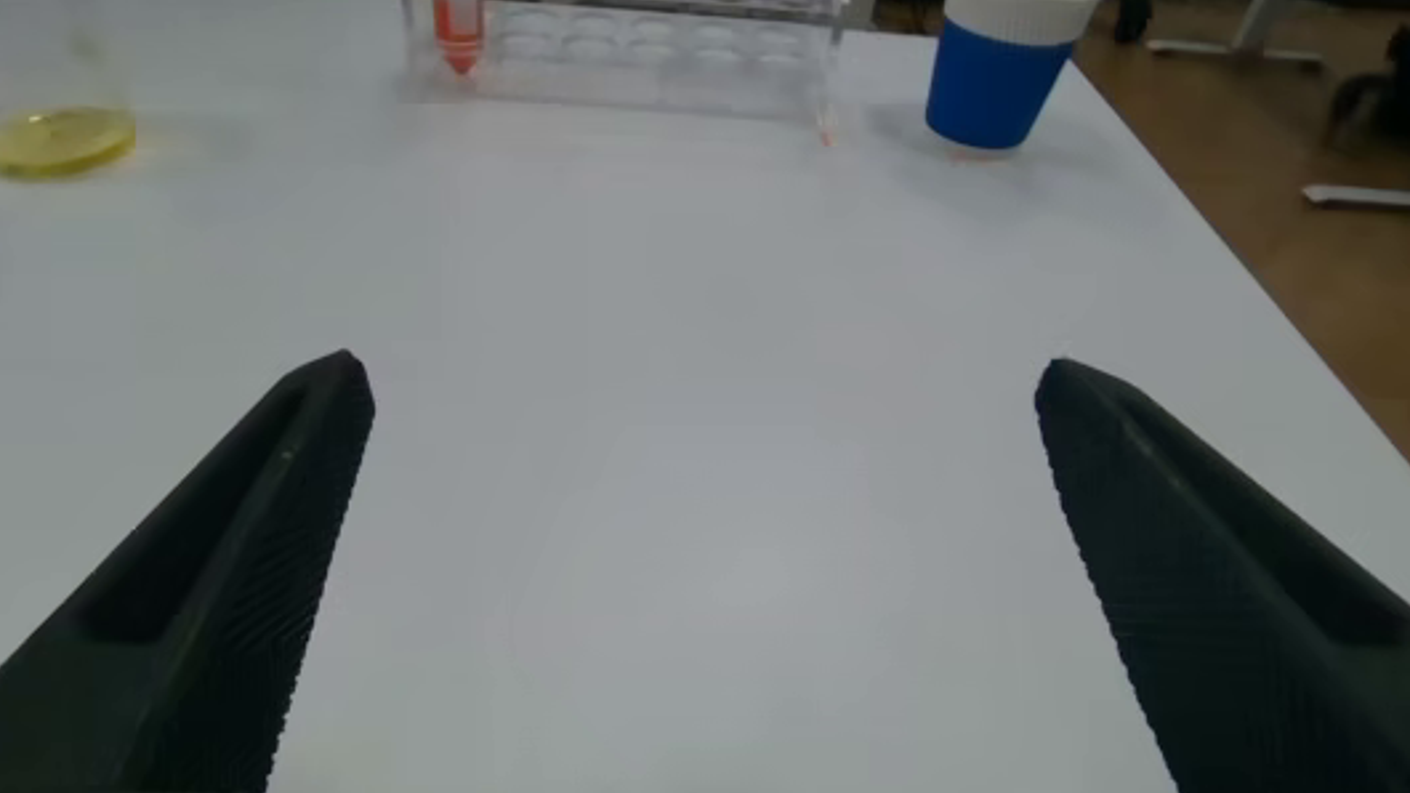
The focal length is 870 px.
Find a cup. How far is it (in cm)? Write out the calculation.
Position in the image: (1009, 27)
Endpoints: (942, 33), (1059, 69)
Apparent size = √((1059 - 942)² + (69 - 33)²) = 122 px
Real size ≈ 6.3 cm
Depth = focal length × real size / apparent size = 870 × 6.3 / 122 = 44.9 cm
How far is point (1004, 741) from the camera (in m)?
0.24
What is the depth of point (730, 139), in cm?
48.9
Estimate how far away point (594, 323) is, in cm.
36.0
